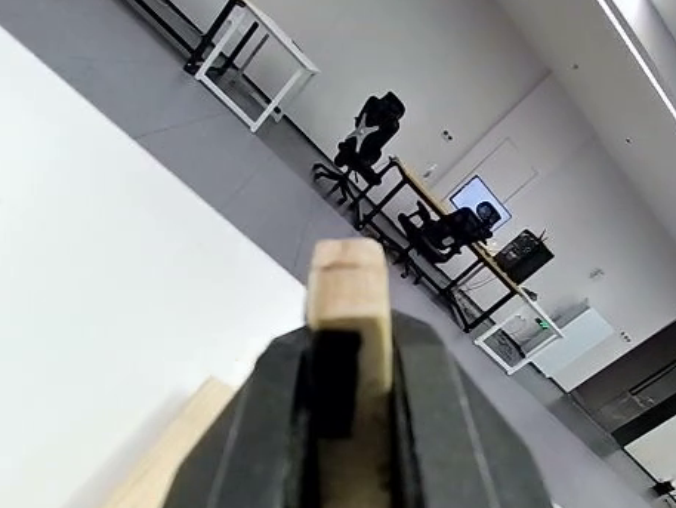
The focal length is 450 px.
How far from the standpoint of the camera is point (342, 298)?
0.229 ft

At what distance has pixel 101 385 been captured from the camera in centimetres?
22.9

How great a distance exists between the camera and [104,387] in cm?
23.0

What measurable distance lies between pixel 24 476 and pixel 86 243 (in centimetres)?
17.5

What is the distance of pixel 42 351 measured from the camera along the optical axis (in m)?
0.218

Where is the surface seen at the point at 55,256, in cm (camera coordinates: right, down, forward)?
(-17.7, 0.2, 27.7)

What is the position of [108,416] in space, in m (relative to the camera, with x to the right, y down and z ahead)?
(-0.118, 0.083, 0.217)

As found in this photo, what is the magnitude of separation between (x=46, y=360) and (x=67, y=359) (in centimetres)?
1.1

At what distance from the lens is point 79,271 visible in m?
0.281

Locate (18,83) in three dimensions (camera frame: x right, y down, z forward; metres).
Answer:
(-0.265, -0.139, 0.383)

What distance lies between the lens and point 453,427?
0.058 m

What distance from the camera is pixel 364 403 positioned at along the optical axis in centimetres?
6.9

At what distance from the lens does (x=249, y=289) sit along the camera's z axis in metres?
0.421

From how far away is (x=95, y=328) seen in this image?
25.7cm

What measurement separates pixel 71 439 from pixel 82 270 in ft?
0.406
